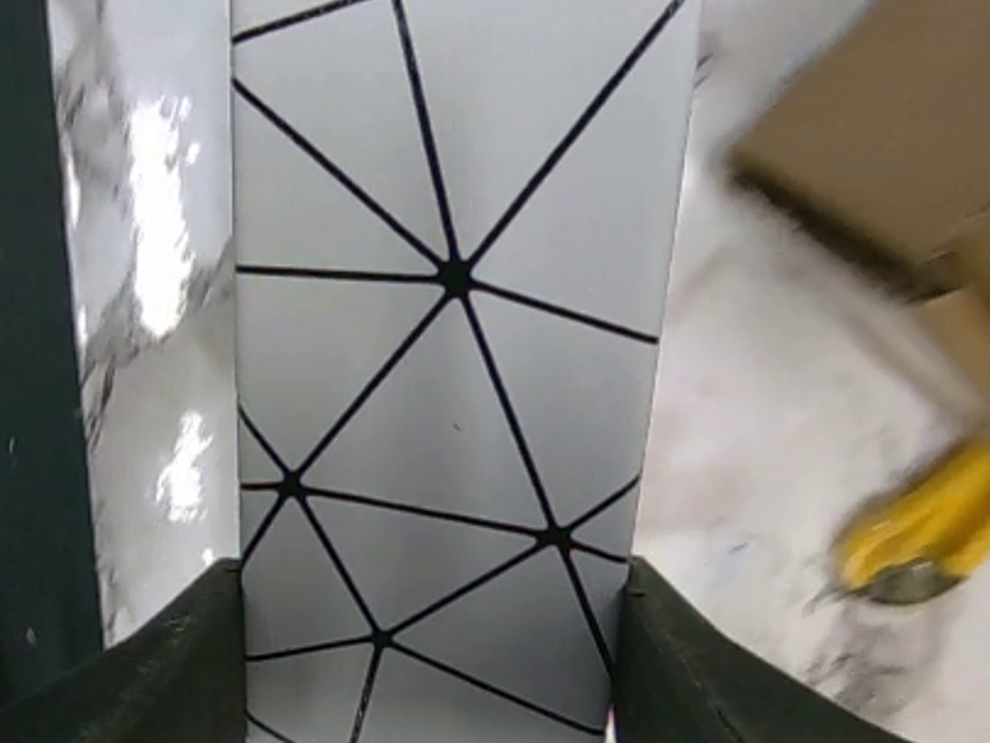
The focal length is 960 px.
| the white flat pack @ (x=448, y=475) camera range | 0.125 metres |
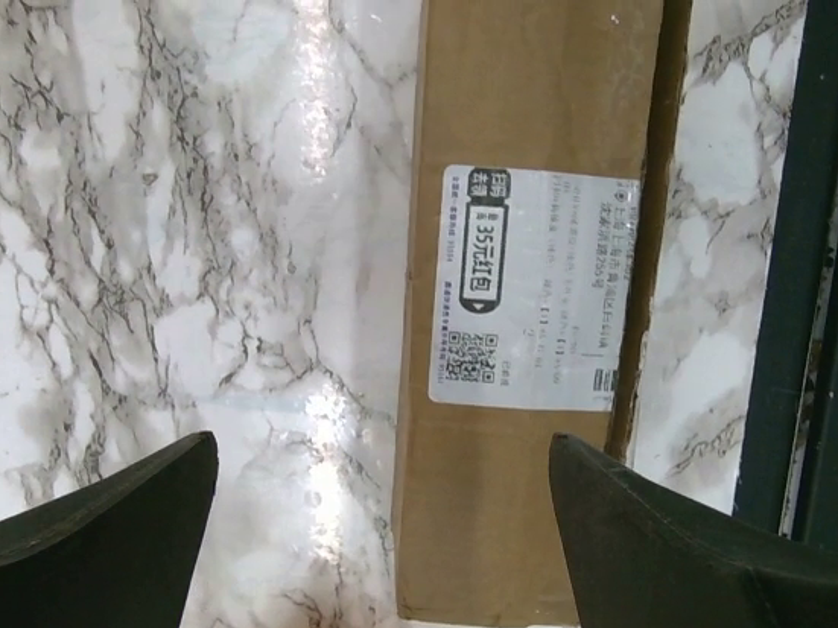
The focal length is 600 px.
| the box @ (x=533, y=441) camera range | 0.200 metres |
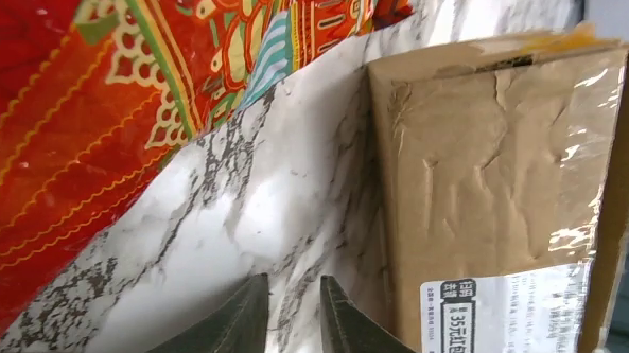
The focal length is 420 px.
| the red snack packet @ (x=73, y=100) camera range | 0.055 metres |
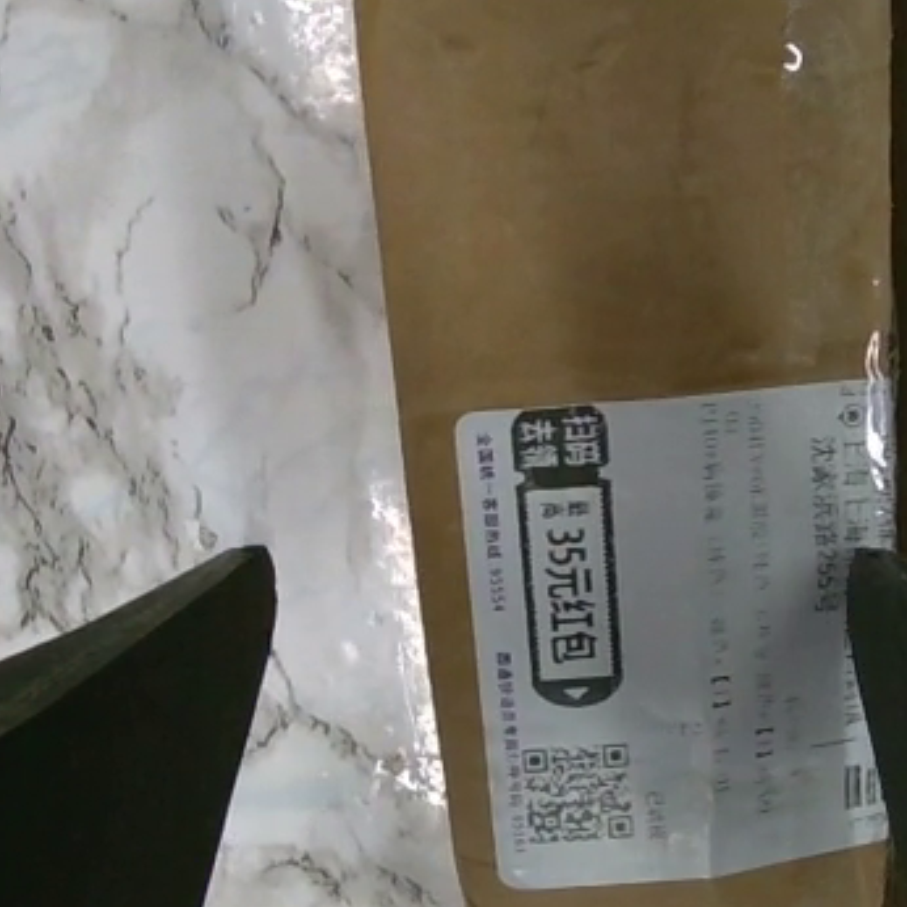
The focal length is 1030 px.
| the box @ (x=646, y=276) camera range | 0.140 metres |
